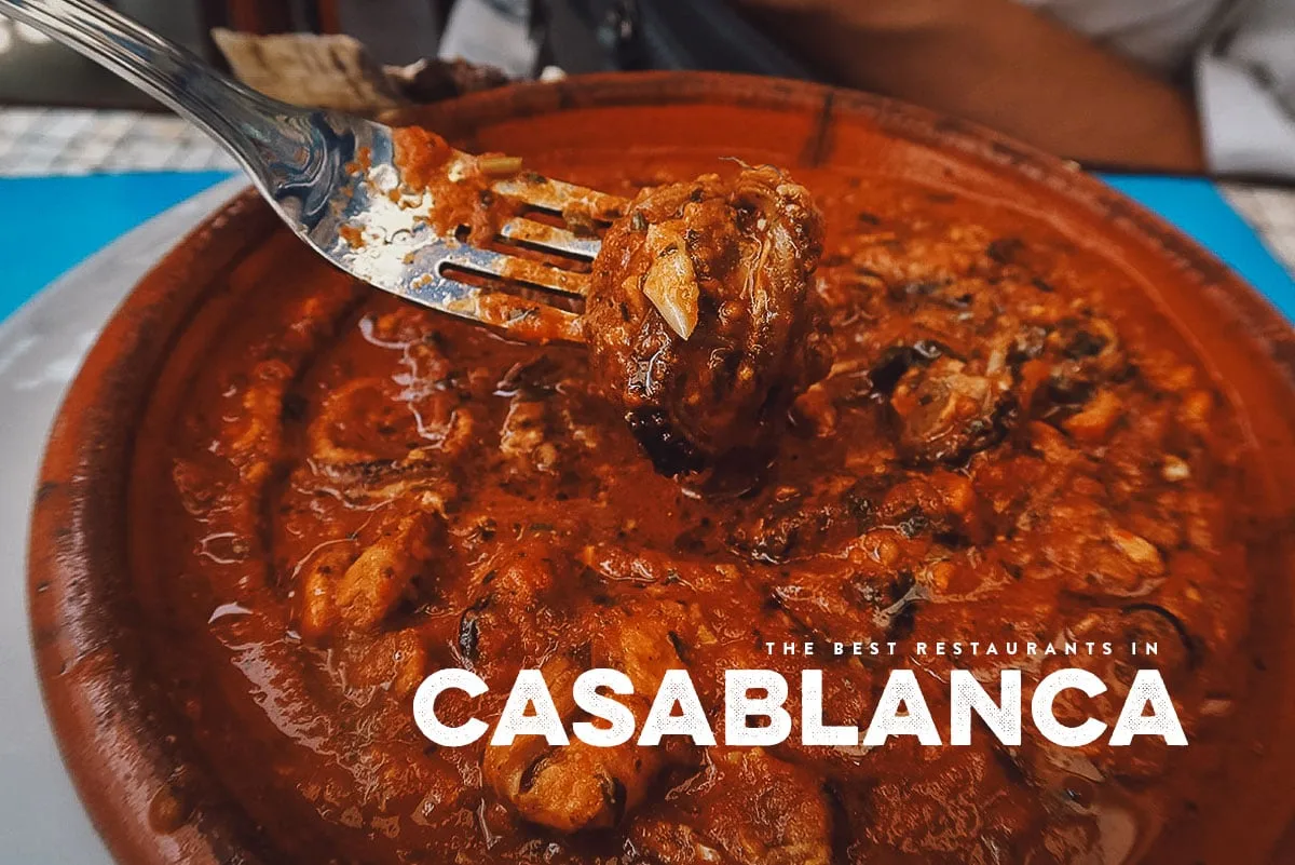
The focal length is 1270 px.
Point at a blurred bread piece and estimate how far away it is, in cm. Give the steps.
Location: (343, 71)
Edge pixels: (227, 58), (506, 82)
Apparent size = √((506 − 227)² + (82 − 58)²) = 280 px
Real size ≈ 6.7 cm
Depth = focal length × real size ÷ apparent size = 1270 × 6.7 ÷ 280 = 30.4 cm
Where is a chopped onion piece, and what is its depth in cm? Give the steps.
Location: (672, 281)
Edge pixels: (658, 226), (685, 338)
Apparent size = √((685 − 658)² + (338 − 226)²) = 115 px
Real size ≈ 1.9 cm
Depth = focal length × real size ÷ apparent size = 1270 × 1.9 ÷ 115 = 21.0 cm
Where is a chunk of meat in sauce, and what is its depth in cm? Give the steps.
Location: (708, 314)
Edge pixels: (672, 473), (743, 170)
Apparent size = √((743 − 672)² + (473 − 170)²) = 311 px
Real size ≈ 5.2 cm
Depth = focal length × real size ÷ apparent size = 1270 × 5.2 ÷ 311 = 21.2 cm
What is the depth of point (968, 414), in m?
0.240
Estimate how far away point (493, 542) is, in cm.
22.3
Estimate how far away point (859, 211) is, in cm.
30.4
